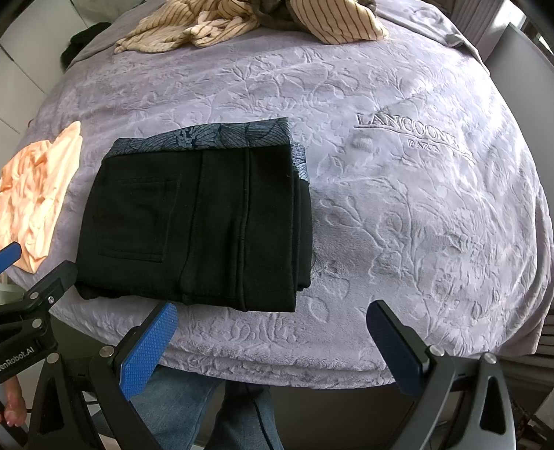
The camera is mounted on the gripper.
### How far into the scene is the spot at <398, 112>, counting from the camera in centimetres?
30.6 centimeters

### Work out how far the spot at <258, 253> is from the camera's viewpoint. I need it in centimetres.
19.7 centimeters

### Quick one: depth of the spot at <213, 65> in centimetres?
35.6 centimeters

### Find the distance between the spot at <265, 56> and the camera. I need it in centimetres.
35.4 centimeters

